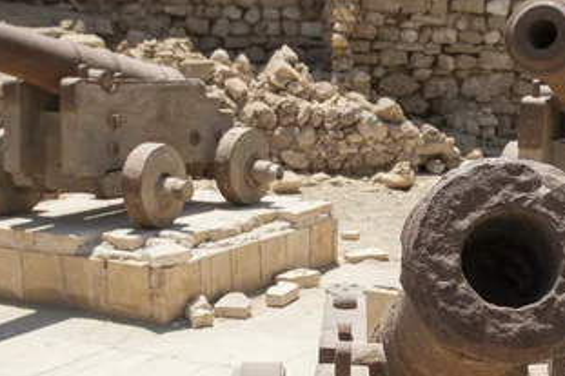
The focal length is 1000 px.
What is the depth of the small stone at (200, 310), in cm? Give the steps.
Endpoints: (199, 295), (199, 328)
Actual size ≈ 23.0 cm
Size in the image = 328 - 295 = 33 px
Depth = focal length * actual size / size in the image = 1000 * 23.0 / 33 = 697.0 cm
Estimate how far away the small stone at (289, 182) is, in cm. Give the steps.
Endpoints: (271, 183), (304, 183)
Actual size ≈ 33.3 cm
Size in the image = 304 - 271 = 33 px
Depth = focal length * actual size / size in the image = 1000 * 33.3 / 33 = 1009.1 cm
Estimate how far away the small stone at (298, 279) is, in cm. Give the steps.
Endpoints: (276, 276), (320, 280)
Actual size ≈ 35.5 cm
Size in the image = sqrt((320 - 276)^2 + (280 - 276)^2) = 44 px
Depth = focal length * actual size / size in the image = 1000 * 35.5 / 44 = 806.8 cm
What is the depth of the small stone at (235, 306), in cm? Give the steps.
Endpoints: (213, 306), (252, 306)
Actual size ≈ 27.5 cm
Size in the image = 252 - 213 = 39 px
Depth = focal length * actual size / size in the image = 1000 * 27.5 / 39 = 705.1 cm
